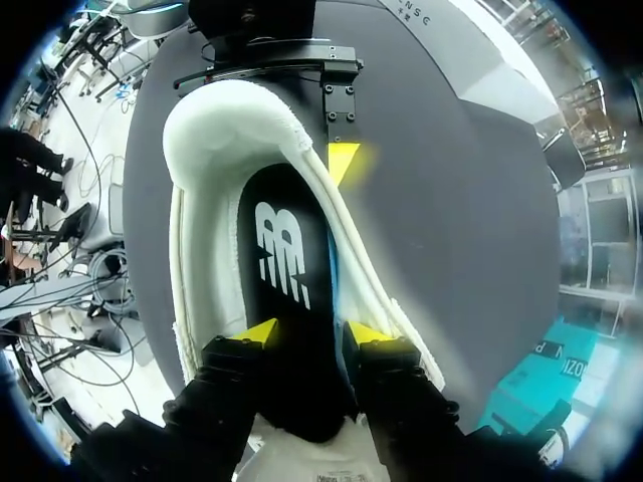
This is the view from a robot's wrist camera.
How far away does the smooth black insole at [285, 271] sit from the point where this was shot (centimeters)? Approximately 11.0 cm
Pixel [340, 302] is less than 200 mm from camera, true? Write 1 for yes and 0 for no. 1
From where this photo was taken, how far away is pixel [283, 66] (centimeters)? Approximately 10.7 cm
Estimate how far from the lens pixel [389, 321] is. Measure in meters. Approximately 0.096 m
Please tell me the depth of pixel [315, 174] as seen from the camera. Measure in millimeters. Approximately 77 mm
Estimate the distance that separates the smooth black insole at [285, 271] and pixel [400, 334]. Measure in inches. Approximately 2.7 in
